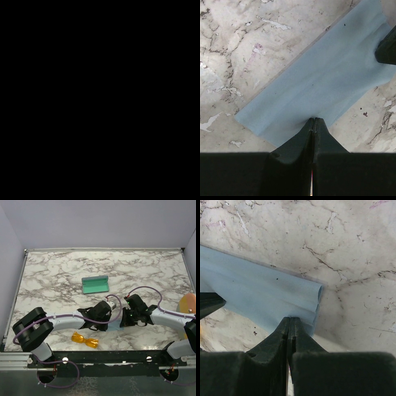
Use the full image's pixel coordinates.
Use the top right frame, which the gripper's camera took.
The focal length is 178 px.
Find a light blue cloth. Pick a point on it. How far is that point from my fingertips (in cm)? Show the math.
Where the fingertips would meet: pixel (314, 122), depth: about 14.9 cm
Light blue cloth: pixel (323, 81), depth: about 14.2 cm
Forward = object depth - fingertip depth = 14.2 - 14.9 = -0.7 cm
Right of the fingertips: about 0.8 cm
Down from the fingertips: about -3.3 cm
Total distance = sqrt(forward^2 + right^2 + down^2) = sqrt((-0.7)^2 + 0.8^2 + (-3.3)^2) = 3.5 cm
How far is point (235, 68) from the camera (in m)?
0.123
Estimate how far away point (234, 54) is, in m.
0.120
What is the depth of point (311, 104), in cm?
14.6
